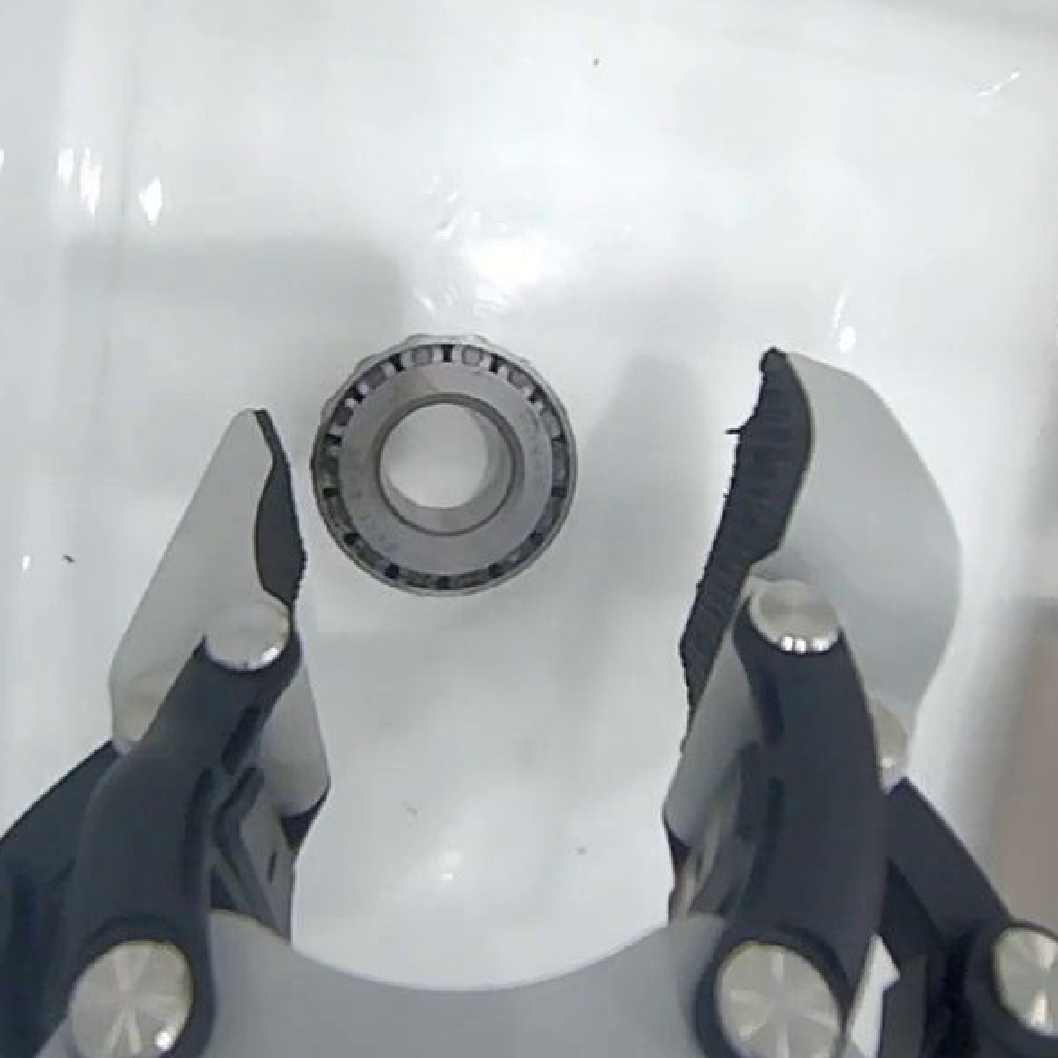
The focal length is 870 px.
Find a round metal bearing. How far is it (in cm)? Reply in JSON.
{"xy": [493, 430], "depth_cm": 12.6}
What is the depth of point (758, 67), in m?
0.134
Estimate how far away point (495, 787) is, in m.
0.148
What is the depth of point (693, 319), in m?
0.139
